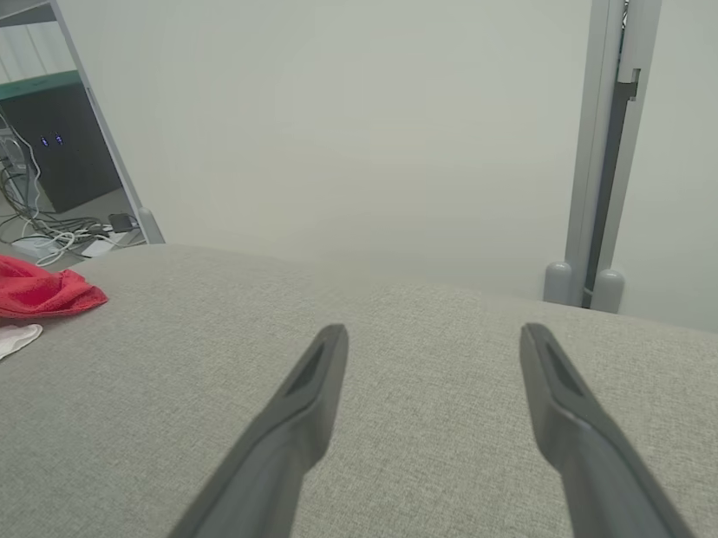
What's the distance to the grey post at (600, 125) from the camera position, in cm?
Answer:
around 51.3 cm
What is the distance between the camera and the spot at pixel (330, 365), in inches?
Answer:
around 3.6 in
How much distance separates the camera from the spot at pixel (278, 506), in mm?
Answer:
around 66 mm
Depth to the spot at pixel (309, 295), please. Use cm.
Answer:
around 39.2 cm
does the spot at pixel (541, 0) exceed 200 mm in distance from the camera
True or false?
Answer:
true
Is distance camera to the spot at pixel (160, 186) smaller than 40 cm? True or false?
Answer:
false
